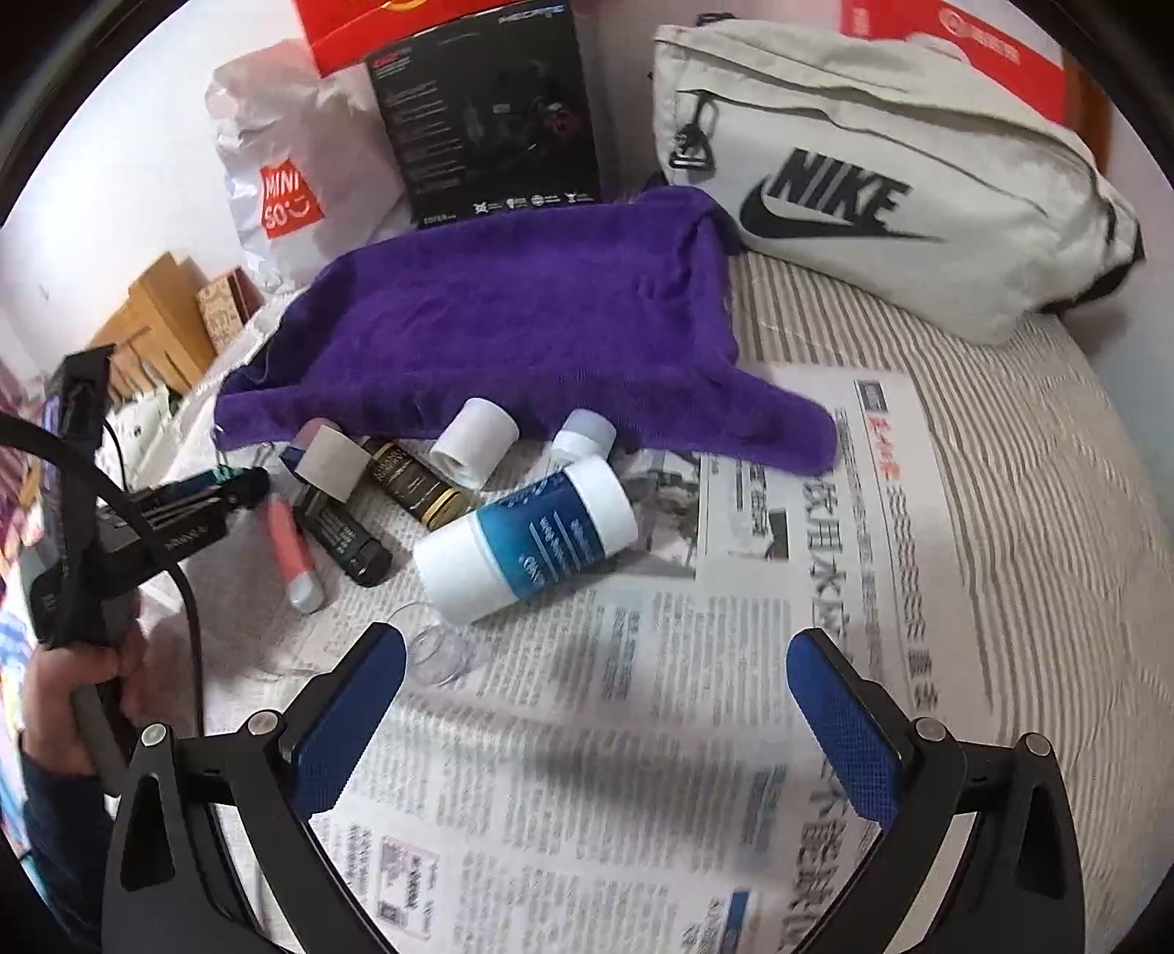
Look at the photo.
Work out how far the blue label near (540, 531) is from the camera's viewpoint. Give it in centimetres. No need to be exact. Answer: Depth: 15 cm.
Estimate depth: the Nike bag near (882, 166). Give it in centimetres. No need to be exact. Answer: It's roughly 18 cm from the lens.
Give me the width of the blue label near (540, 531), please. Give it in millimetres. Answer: 34 mm wide.
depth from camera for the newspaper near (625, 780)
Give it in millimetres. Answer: I'd estimate 123 mm.
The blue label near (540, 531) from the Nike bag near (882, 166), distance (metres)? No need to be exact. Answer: 0.29 m
